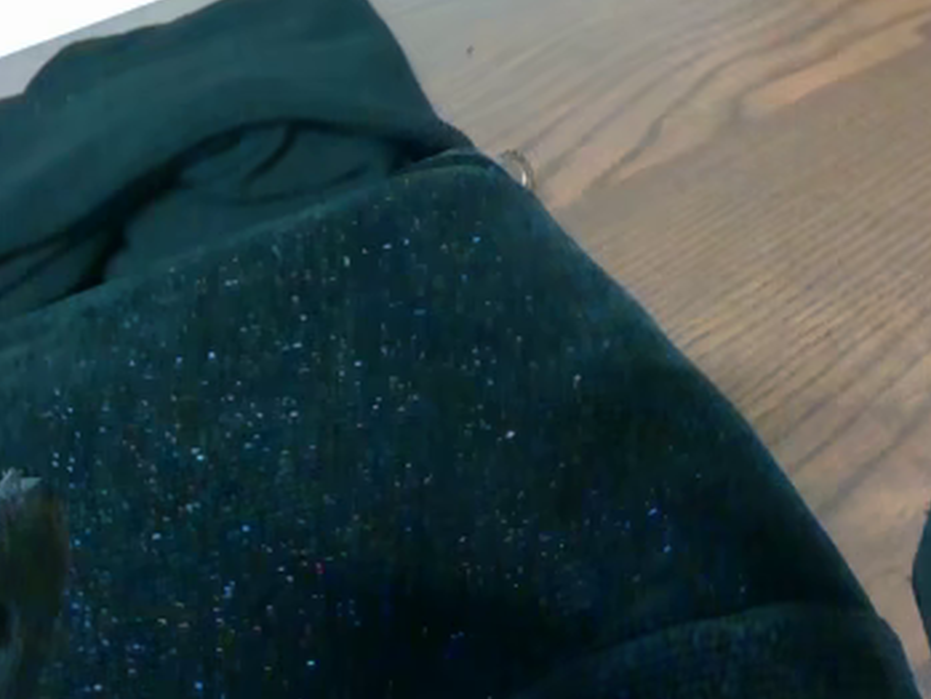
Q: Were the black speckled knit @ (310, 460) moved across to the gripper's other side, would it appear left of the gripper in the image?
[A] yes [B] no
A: [B]
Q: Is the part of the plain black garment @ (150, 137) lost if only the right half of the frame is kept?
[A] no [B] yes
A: [B]
